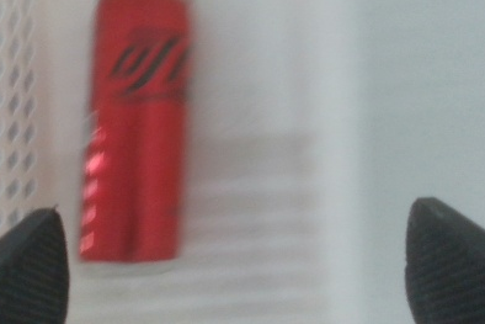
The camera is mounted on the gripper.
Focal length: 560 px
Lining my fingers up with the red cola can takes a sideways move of 4.3 centimeters to the left.
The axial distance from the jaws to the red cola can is 15.5 centimeters.
